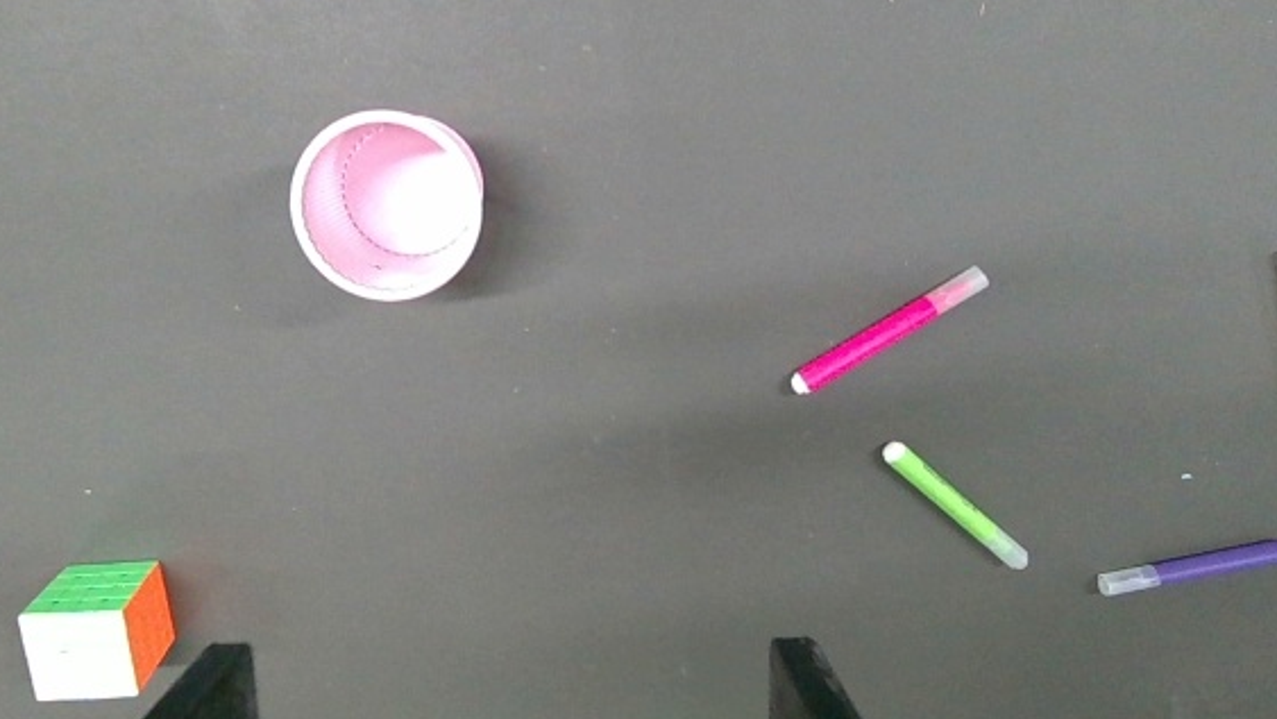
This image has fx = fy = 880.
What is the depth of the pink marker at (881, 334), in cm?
54.4
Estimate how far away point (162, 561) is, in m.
0.570
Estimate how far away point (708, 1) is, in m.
0.492
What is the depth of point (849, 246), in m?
0.536
